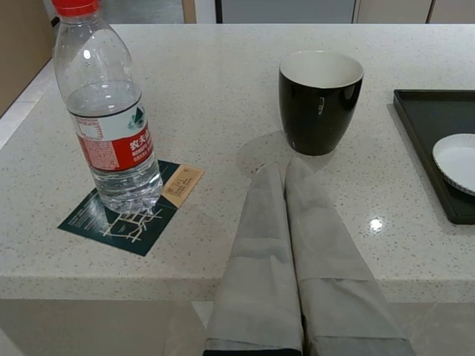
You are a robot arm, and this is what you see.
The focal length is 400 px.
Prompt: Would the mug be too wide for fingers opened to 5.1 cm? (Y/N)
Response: Y

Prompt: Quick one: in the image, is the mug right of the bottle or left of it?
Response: right

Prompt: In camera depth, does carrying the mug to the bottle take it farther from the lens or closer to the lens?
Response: closer

